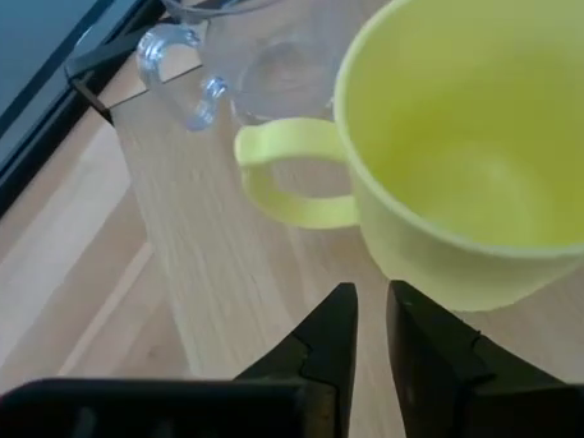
**Would a 15 mm forward shift leave the gripper's fingertips beyond the handle located at (292,138)?
A: Yes
B: No**
B: No

**With the gripper held still, toward which side of the image should the handle located at (292,138) be moved to come in line with it?
A: left
B: right**
B: right

**Which side is the handle located at (292,138) on compared to the lime-yellow mug located at (518,132) in the image, right or left?
A: right
B: left**
B: left

